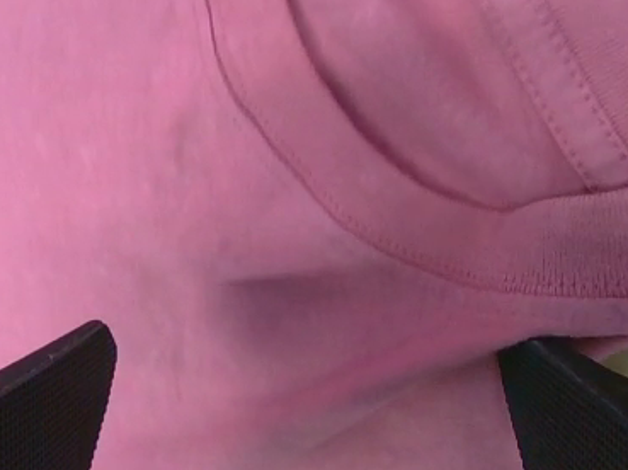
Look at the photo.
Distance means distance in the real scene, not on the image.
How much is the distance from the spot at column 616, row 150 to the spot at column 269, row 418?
0.106 m

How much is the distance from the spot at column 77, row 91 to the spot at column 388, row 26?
0.084 m

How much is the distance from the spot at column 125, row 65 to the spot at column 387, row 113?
0.068 m

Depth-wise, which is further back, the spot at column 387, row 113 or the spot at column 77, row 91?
the spot at column 77, row 91

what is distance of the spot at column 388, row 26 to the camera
0.139 m

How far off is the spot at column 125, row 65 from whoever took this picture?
0.166 m

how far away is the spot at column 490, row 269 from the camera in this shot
0.141 m

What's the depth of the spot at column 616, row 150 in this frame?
0.128 m

